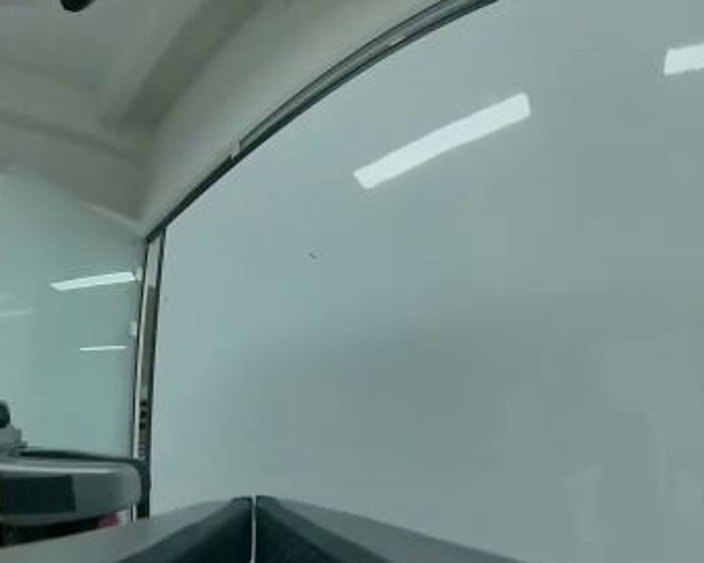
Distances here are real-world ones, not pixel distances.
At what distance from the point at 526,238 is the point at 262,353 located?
0.307 meters

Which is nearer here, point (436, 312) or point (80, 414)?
point (436, 312)

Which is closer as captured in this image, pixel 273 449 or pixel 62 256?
pixel 273 449

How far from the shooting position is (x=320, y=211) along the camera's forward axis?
1.291 feet

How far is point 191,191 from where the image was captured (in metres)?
1.391

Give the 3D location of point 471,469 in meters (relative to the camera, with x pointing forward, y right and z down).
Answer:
(0.226, 0.105, 0.143)

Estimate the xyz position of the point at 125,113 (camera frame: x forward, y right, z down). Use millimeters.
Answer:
(1789, -1519, -1336)

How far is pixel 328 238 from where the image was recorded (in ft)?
1.226

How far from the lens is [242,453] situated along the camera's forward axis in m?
0.337

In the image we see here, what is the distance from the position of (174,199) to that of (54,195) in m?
0.633

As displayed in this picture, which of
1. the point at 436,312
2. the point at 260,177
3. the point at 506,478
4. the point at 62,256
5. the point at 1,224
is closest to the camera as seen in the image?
the point at 506,478

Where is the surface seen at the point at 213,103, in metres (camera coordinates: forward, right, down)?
(1.556, -0.696, -1.038)

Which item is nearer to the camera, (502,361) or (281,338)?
(502,361)

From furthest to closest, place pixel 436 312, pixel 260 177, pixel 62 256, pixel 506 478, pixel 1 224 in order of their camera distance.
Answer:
1. pixel 62 256
2. pixel 1 224
3. pixel 260 177
4. pixel 436 312
5. pixel 506 478

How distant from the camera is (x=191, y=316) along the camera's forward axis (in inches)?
19.07

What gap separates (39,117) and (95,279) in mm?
1391

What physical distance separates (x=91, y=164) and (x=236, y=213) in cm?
209.4

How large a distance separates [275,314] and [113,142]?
7.963ft

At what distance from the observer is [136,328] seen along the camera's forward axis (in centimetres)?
136.5

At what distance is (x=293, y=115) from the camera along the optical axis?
48.5 centimetres

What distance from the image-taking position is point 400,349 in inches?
11.45

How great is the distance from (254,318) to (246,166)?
0.284 meters

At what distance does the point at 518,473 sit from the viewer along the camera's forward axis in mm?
210
